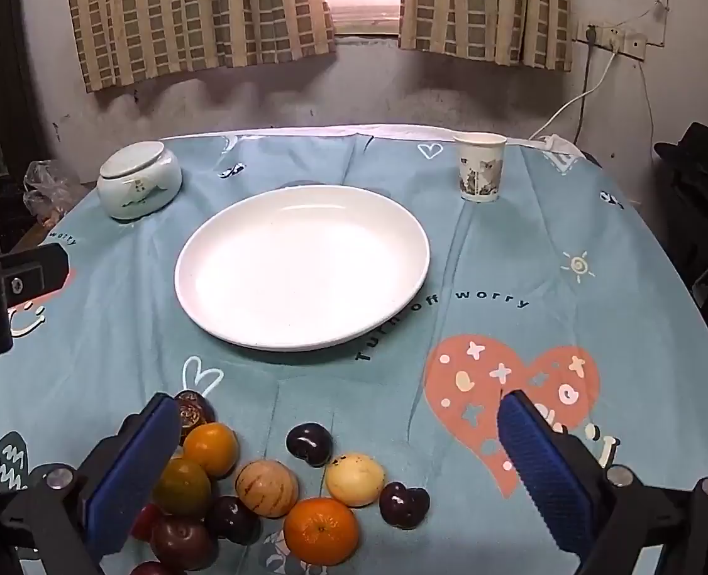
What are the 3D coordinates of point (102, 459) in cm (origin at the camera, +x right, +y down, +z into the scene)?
(-5.8, 4.0, 6.9)

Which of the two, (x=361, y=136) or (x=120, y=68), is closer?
(x=361, y=136)

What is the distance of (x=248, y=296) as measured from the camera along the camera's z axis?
0.369 m

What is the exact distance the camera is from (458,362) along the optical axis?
1.006 ft

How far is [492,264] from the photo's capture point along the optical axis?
0.394 metres

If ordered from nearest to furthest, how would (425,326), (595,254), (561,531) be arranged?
(561,531)
(425,326)
(595,254)

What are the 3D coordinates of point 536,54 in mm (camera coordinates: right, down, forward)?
(465, -585, 768)

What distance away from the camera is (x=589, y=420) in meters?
0.254

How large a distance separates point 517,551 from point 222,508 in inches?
7.61

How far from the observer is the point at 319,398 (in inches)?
11.38

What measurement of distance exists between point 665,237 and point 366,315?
1.499 m

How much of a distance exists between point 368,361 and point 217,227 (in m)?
0.242

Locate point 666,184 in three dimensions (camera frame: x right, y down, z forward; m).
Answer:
(1.078, -0.351, 0.973)

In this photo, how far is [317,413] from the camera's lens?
0.279 m

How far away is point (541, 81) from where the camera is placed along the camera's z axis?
92.7cm

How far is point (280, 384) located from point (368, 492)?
0.391ft

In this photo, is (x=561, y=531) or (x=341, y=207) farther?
(x=341, y=207)

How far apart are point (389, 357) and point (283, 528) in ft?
0.535

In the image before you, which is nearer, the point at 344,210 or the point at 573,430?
the point at 573,430

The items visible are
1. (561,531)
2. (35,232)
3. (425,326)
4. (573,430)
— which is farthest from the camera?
(35,232)

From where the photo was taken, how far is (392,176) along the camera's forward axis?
536 millimetres

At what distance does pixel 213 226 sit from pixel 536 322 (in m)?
0.359

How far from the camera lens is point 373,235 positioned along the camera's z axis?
429 millimetres
